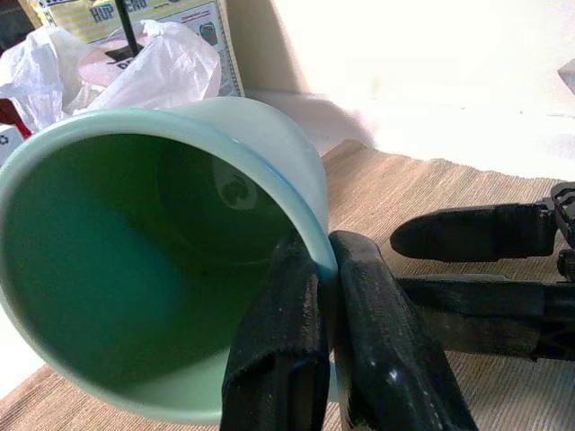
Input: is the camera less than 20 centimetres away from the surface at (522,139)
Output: no
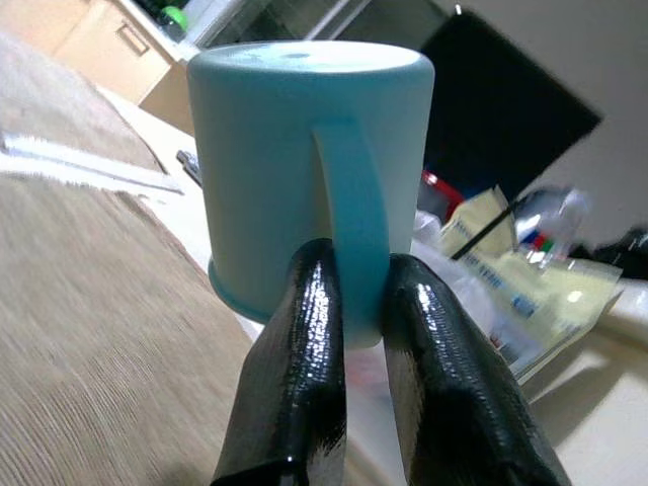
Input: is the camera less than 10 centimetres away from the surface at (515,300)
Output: no
